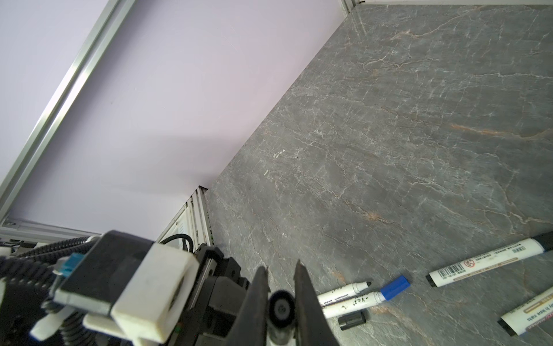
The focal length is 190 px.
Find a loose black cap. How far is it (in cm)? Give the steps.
Pixel: (353, 320)
Opposite edges: (338, 324), (365, 315)
Apparent size = √((365 - 338)² + (324 - 315)²) = 28 px
Actual size ≈ 3.7 cm
Depth = focal length · actual size / apparent size = 190 · 3.7 / 28 = 25.1 cm
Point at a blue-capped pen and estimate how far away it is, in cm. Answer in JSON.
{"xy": [368, 297], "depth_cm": 25.5}
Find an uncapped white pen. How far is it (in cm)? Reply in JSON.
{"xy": [344, 291], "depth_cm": 27.3}
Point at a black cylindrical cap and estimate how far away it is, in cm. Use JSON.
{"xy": [281, 308], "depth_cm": 7.3}
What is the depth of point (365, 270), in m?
0.279
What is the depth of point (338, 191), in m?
0.352
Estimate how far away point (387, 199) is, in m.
0.296
